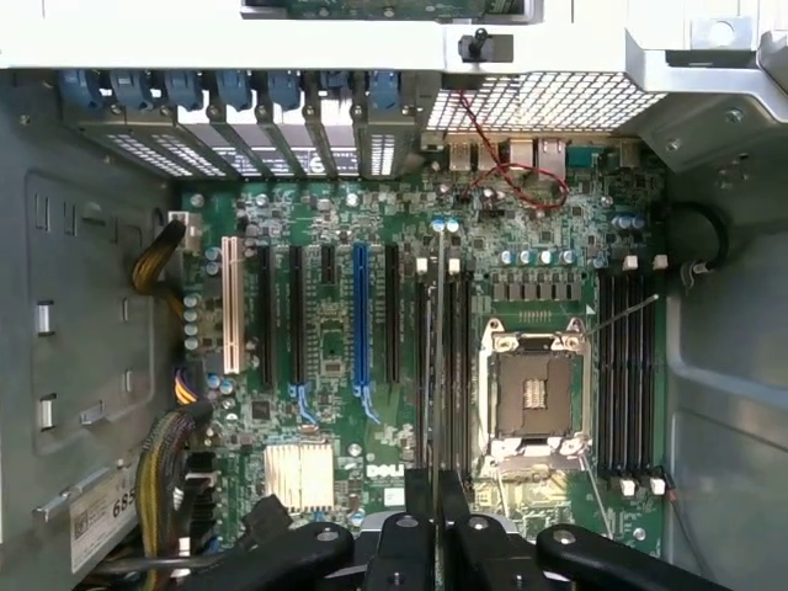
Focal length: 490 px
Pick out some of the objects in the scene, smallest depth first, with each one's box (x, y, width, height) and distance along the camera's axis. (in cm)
1. blue plastic clip: [59, 69, 47, 42], 19.0 cm
2. blue plastic clip: [110, 70, 45, 41], 19.2 cm
3. blue plastic clip: [164, 70, 40, 41], 19.2 cm
4. blue plastic clip: [217, 70, 35, 41], 19.3 cm
5. blue plastic clip: [268, 71, 32, 41], 19.3 cm
6. blue plastic clip: [368, 70, 32, 41], 19.6 cm
7. blue plastic clip: [320, 70, 30, 20], 19.8 cm
8. black yellow cable bundle: [135, 401, 78, 190], 23.6 cm
9. black yellow cable bundle: [132, 219, 54, 99], 24.6 cm
10. white expansion slot: [222, 236, 23, 138], 30.2 cm
11. red wire: [459, 91, 111, 120], 30.5 cm
12. black memory slot: [257, 246, 19, 142], 30.9 cm
13. blue plastic clip: [289, 384, 29, 41], 30.9 cm
14. black memory slot: [289, 245, 16, 140], 31.0 cm
15. blue expansion slot: [352, 244, 27, 180], 31.3 cm
16. black memory slot: [384, 244, 17, 139], 31.3 cm
17. black memory slot: [414, 281, 14, 187], 31.7 cm
18. green motherboard: [182, 147, 483, 408], 32.0 cm
19. black memory slot: [612, 275, 16, 199], 32.4 cm
20. black memory slot: [641, 277, 15, 195], 32.7 cm

